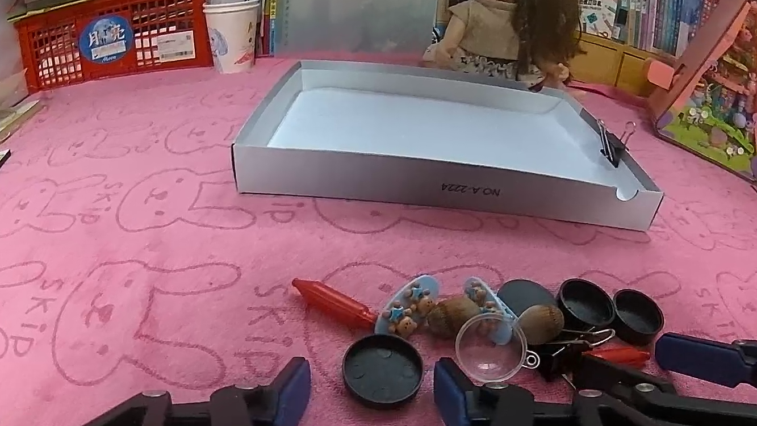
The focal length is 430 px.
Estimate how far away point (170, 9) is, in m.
0.47
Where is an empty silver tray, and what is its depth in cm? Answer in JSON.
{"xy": [434, 185], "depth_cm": 25.6}
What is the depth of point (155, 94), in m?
0.43
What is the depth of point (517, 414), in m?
0.08
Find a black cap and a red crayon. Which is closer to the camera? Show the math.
Black cap: at (383, 378), depth ≈ 16.8 cm
Red crayon: at (331, 301), depth ≈ 19.1 cm
Depths: 16.8 < 19.1
Answer: black cap
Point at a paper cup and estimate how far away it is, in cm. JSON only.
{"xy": [232, 36], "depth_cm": 46.4}
